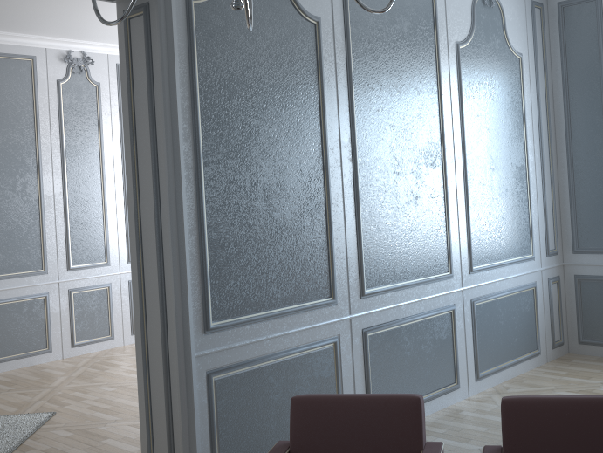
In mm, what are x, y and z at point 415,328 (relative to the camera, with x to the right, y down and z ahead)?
(644, 573, 4361)

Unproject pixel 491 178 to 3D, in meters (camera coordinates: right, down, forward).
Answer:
(1.24, -0.31, 4.95)

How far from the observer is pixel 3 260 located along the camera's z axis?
21.3 ft

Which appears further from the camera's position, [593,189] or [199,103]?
[593,189]

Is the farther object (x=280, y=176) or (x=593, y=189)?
(x=593, y=189)

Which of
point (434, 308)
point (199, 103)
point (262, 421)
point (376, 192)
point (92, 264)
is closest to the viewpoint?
point (199, 103)

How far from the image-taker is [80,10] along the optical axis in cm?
576

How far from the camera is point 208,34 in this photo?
335cm

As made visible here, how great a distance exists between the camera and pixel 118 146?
7200 millimetres

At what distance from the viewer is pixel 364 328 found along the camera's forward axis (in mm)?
4061

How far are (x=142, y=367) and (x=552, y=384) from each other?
8.88 feet

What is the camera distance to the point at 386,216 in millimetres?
4189

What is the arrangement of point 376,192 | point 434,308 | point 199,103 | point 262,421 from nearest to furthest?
point 199,103
point 262,421
point 376,192
point 434,308

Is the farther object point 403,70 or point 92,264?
point 92,264

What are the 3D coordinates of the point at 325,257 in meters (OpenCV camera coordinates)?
(0.12, 0.15, 3.85)

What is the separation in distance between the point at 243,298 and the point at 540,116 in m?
2.96

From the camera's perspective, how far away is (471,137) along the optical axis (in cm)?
479

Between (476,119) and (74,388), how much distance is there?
3399 mm

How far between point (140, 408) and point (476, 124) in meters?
2.67

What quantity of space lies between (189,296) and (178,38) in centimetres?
107

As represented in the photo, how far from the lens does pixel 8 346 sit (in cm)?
651

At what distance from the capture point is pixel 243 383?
11.4 feet

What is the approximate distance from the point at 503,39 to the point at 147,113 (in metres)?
2.81
